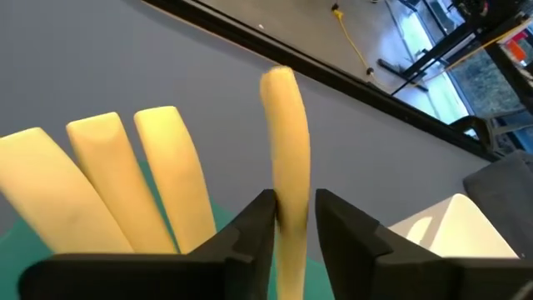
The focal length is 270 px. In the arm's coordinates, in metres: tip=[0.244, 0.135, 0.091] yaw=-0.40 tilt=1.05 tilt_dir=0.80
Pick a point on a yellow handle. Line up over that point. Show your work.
Yellow handle: pixel (286, 142)
Where the gripper would land: (206, 252)
Error right in the image ≈ -0.018 m (measured in the arm's xy plane; from this camera angle, the point appears right of the landing spot)
Error up in the image ≈ 0.009 m
Image right, in the arm's axes = (cos(yaw), sin(yaw)) = (cos(-0.40), sin(-0.40)) = (0.921, -0.389)
Image up, in the arm's axes = (-sin(yaw), cos(yaw)) = (0.389, 0.921)
Move = error right × image right + error up × image up = -0.018 × (0.921, -0.389) + 0.009 × (0.389, 0.921) = (-0.013, 0.015) m
Goal = tip + move = (0.244, 0.135) + (-0.013, 0.015) = (0.231, 0.150) m
Length of the move = √((-0.013)² + 0.015²) = 0.01985 m
Already lined up (within 0.02 m)? 0.01985 < 0.02, so yes
